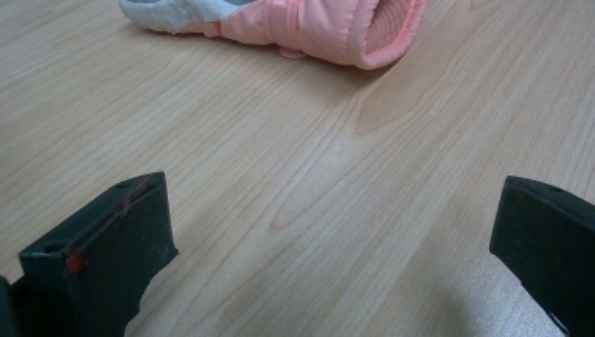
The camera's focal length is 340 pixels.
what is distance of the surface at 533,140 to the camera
Roughly 0.141 m from the viewpoint.
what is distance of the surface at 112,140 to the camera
Roughly 0.171 m from the viewpoint.
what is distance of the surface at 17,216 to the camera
Roughly 0.146 m from the viewpoint.
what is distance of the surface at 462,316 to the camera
Roughly 0.102 m from the viewpoint.
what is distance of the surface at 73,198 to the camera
Roughly 0.150 m from the viewpoint.
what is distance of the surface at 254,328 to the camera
Roughly 0.107 m from the viewpoint.
